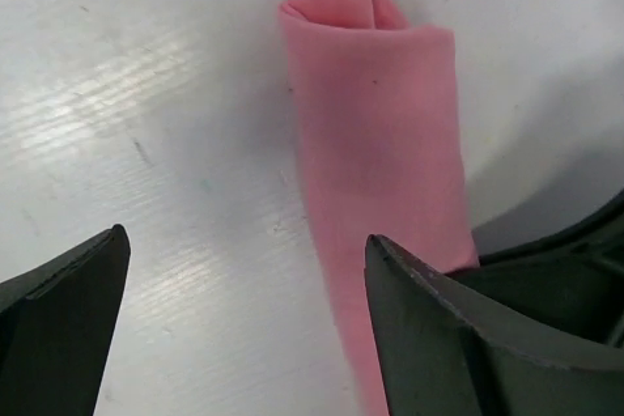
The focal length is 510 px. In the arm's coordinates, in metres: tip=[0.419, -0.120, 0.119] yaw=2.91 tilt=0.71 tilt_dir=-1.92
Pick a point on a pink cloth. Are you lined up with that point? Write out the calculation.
Pink cloth: at (373, 77)
Spot straight below the gripper: (234, 181)
Gap right in the picture ≈ 0.058 m
Gap up in the picture ≈ 0.049 m
Picture right, in the arm's axes = (cos(yaw), sin(yaw)) = (cos(2.91), sin(2.91)) = (-0.973, 0.230)
Picture up, in the arm's axes = (-sin(yaw), cos(yaw)) = (-0.230, -0.973)
Move = gap right * picture right + gap up * picture up = 0.058 * (-0.973, 0.230) + 0.049 * (-0.230, -0.973) = (-0.068, -0.034) m
Goal = tip + move = (0.419, -0.120) + (-0.068, -0.034) = (0.351, -0.154) m
Length of the move = sqrt((-0.068)^2 + (-0.034)^2) = 0.076 m
Lined up (within 0.02 m)? 0.076 >= 0.02, so no
